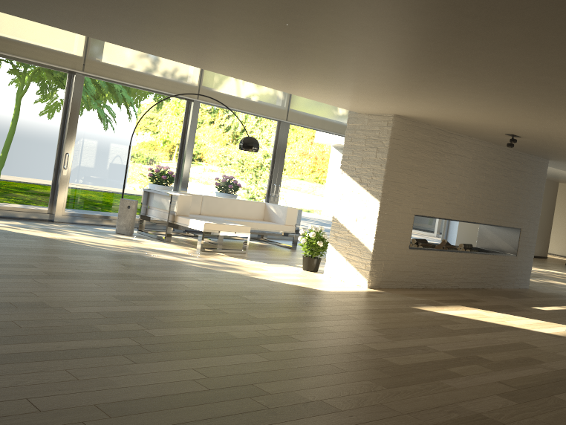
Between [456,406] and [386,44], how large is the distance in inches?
83.8

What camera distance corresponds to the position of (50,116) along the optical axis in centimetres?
905

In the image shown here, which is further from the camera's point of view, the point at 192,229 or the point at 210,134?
the point at 210,134

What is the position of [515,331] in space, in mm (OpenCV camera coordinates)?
(2124, 1084, 5980)

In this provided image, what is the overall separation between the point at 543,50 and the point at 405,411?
2063mm

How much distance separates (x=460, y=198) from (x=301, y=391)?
5.52 m

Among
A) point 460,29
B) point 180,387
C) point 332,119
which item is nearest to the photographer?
point 180,387

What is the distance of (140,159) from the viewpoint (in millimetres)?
9922

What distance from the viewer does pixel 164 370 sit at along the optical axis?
3.35 meters

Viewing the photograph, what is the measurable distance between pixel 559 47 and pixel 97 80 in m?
7.24

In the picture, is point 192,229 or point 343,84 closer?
point 343,84

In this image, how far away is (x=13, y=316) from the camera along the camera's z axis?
3978mm

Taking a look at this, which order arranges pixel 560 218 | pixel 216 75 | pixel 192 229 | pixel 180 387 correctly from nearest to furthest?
pixel 180 387 < pixel 192 229 < pixel 216 75 < pixel 560 218

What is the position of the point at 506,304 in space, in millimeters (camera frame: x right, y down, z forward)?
(2632, 1082, 7702)

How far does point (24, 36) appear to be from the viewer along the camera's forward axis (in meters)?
8.43

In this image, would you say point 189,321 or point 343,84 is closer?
point 189,321

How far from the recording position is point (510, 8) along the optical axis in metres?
2.91

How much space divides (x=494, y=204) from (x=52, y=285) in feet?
19.7

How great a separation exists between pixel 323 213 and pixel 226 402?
9.60m

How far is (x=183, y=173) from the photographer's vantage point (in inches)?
405

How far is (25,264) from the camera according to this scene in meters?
5.73

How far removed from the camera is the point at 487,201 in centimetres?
872

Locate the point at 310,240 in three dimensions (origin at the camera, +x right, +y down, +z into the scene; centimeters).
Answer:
(34, 33, 792)
